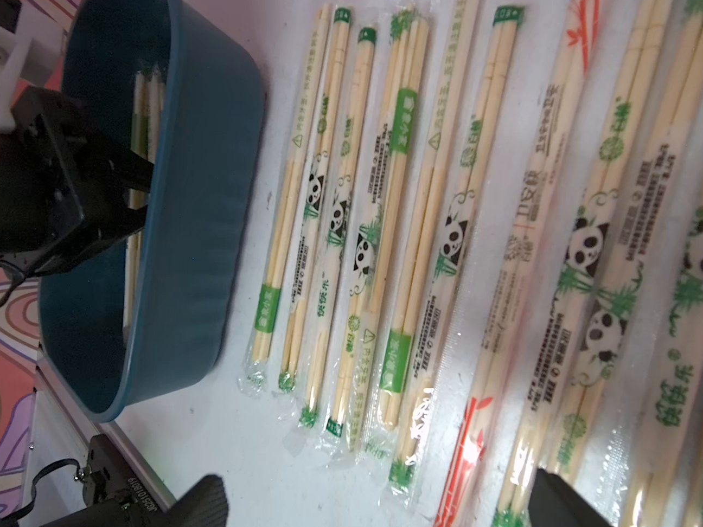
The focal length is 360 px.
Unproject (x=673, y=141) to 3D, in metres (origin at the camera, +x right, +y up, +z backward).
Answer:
(0.106, 0.038, -0.113)

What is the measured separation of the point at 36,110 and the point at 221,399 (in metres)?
0.187

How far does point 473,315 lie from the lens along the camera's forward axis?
0.155m

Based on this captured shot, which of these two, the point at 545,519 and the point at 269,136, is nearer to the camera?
the point at 545,519

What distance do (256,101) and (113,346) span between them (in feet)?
0.745

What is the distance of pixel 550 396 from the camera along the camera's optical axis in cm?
13.0

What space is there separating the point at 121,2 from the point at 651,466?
369mm

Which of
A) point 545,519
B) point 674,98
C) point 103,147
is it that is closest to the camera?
point 545,519

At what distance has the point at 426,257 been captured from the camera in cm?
16.9

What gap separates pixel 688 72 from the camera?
113 millimetres

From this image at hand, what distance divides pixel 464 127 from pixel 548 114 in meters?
0.037

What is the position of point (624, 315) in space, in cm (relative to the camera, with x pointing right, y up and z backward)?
(9.5, -1.7, -11.7)

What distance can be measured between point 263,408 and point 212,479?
0.502 ft

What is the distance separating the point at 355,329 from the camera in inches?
7.53

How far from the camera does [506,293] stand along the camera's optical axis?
0.471 feet

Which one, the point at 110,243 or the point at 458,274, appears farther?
the point at 110,243

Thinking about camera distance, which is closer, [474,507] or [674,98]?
[674,98]

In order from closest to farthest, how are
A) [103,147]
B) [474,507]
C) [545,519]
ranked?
[545,519], [474,507], [103,147]

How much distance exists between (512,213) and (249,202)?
0.178m

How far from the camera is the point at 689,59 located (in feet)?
0.371

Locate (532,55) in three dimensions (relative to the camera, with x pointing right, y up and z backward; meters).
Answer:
(0.075, 0.079, -0.148)

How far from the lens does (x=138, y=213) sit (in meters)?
0.243

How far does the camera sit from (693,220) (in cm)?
10.8
